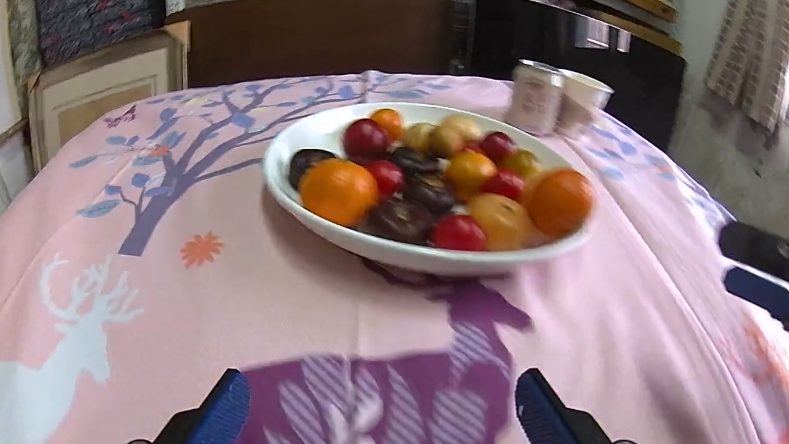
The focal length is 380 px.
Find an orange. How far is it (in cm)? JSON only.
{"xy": [338, 191], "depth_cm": 21.5}
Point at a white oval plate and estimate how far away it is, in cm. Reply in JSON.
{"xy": [321, 131], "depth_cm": 31.8}
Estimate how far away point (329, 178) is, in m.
0.216
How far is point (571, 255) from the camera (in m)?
0.251
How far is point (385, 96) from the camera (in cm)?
46.8
